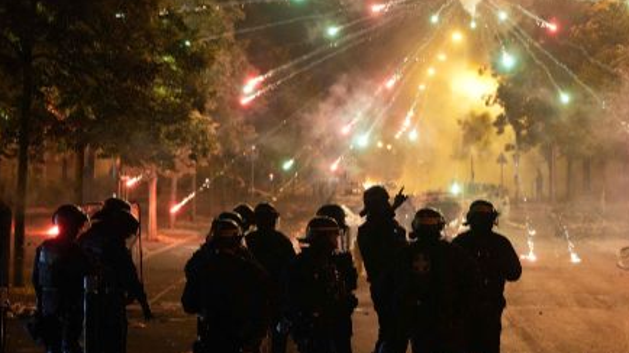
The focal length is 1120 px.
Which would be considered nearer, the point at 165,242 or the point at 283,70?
the point at 165,242

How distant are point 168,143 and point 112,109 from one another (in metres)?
8.22

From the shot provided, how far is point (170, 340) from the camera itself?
13.7m

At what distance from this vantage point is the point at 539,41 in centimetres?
5031

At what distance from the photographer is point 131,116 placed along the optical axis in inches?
794

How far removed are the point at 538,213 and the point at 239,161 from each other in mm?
16654

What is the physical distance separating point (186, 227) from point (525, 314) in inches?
1058

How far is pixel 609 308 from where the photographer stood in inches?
702

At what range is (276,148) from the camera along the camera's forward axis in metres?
57.6

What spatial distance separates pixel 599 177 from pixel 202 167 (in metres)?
32.3

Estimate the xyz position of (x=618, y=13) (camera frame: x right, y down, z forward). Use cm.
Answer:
(1229, -662, 4494)

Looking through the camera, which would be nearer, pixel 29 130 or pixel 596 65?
pixel 29 130

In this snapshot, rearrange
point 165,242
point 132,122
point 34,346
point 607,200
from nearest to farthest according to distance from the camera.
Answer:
point 34,346 < point 132,122 < point 165,242 < point 607,200

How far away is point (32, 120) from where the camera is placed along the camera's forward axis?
20997 millimetres

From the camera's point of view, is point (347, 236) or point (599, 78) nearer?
point (347, 236)

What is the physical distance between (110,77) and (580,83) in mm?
32807

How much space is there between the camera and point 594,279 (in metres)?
23.5

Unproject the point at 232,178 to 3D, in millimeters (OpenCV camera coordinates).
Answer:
(-3706, 102, 51490)

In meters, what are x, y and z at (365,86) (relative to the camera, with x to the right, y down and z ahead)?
(3.10, -5.44, 67.60)

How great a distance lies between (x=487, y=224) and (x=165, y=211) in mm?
42279

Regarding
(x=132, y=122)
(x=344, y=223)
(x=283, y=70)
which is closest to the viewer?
(x=344, y=223)

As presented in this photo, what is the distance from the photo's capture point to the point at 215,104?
125 ft

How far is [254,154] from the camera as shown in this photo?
50178 mm
